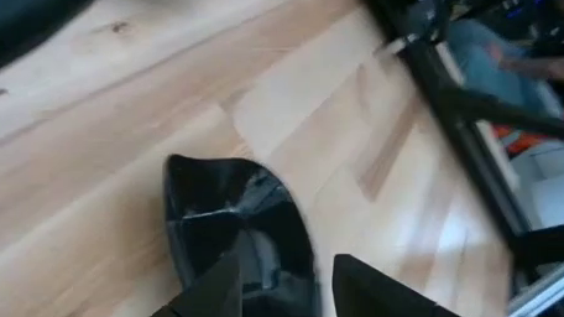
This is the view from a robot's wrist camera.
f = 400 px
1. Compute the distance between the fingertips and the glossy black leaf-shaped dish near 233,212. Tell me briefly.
roughly 9.0 centimeters
